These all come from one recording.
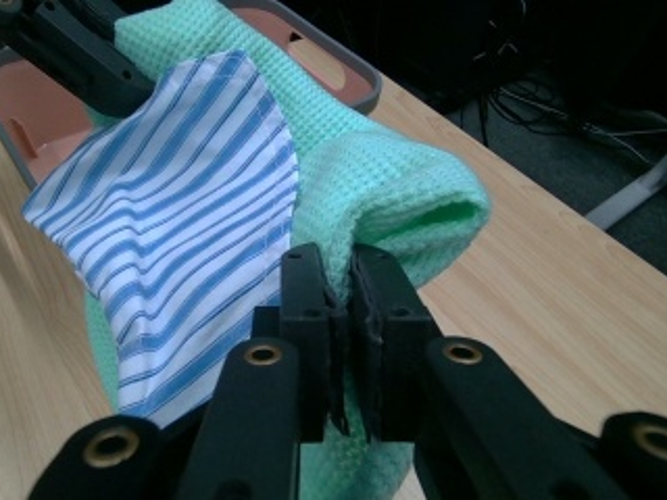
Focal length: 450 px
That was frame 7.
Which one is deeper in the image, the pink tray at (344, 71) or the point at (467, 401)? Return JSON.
{"answer": "pink tray at (344, 71)"}
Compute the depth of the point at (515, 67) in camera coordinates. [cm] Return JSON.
{"answer_cm": 182.8}
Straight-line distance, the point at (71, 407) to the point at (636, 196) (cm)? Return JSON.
{"answer_cm": 171.3}
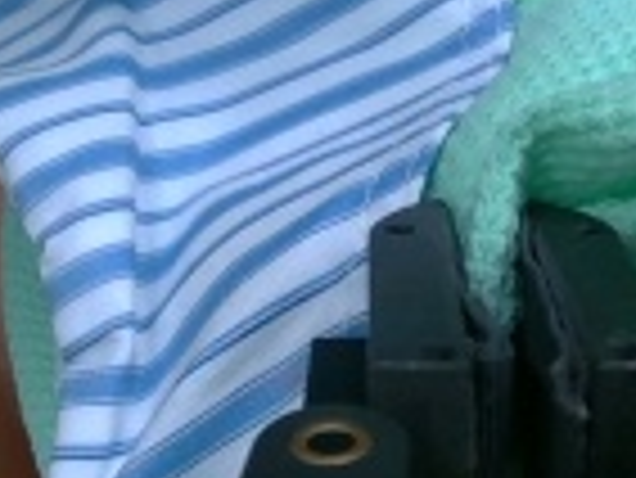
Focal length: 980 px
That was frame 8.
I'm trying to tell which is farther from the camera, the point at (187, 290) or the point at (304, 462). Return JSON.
{"answer": "point at (187, 290)"}
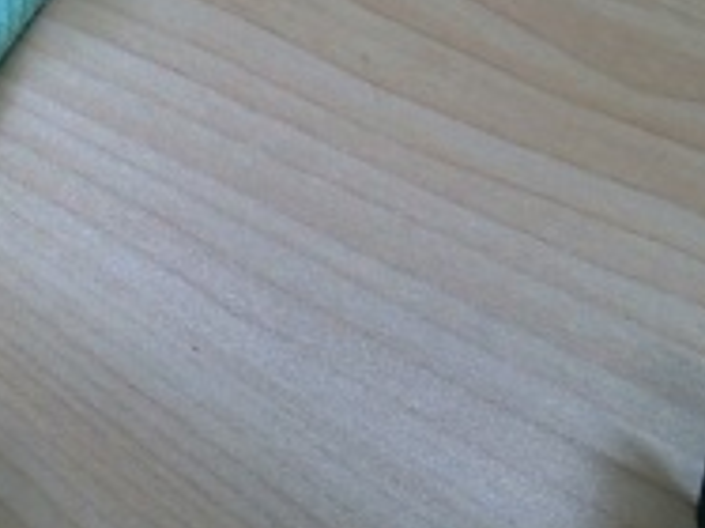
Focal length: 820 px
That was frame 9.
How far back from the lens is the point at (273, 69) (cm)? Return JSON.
{"answer_cm": 13.0}
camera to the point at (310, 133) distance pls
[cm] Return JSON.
{"answer_cm": 12.5}
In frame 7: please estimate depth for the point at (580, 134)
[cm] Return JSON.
{"answer_cm": 173.1}
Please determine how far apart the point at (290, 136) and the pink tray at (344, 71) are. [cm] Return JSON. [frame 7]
{"answer_cm": 28.1}
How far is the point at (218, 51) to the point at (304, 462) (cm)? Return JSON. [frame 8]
{"answer_cm": 8.3}
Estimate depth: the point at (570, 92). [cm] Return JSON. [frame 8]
{"answer_cm": 9.6}
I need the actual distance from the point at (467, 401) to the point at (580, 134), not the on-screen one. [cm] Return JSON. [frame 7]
{"answer_cm": 194.0}
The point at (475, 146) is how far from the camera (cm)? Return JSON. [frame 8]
{"answer_cm": 10.0}
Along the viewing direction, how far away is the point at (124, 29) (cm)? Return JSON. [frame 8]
{"answer_cm": 13.9}
